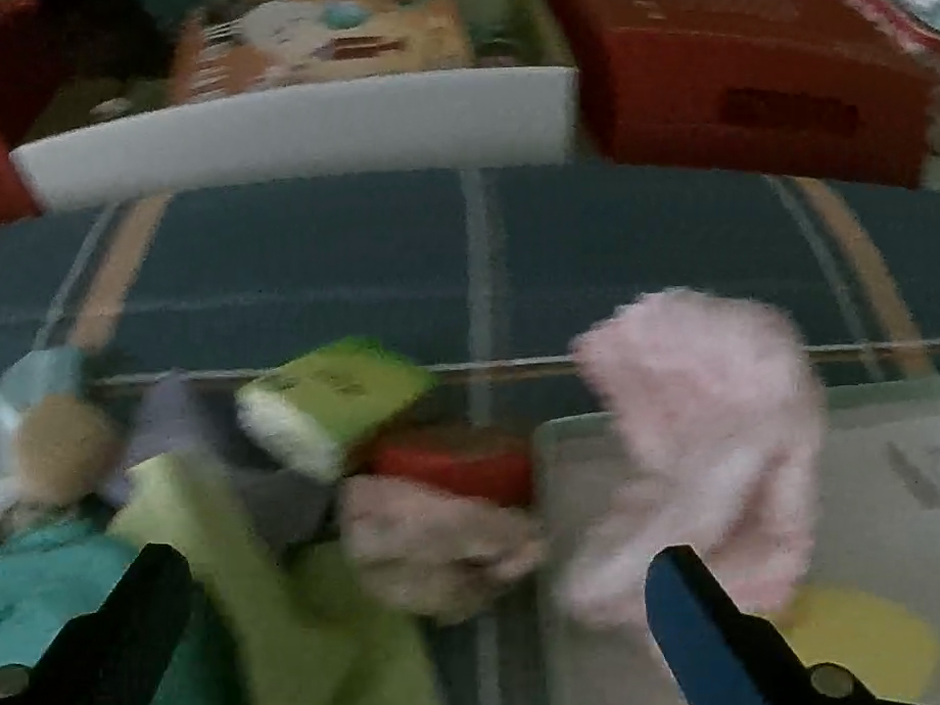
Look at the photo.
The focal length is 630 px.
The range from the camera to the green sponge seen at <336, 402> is 22.3cm.
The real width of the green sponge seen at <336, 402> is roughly 6.2cm.
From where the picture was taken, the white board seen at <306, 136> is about 38.4cm away.
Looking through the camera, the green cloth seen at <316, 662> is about 17.9cm away.
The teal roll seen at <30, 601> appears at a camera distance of 13.5cm.
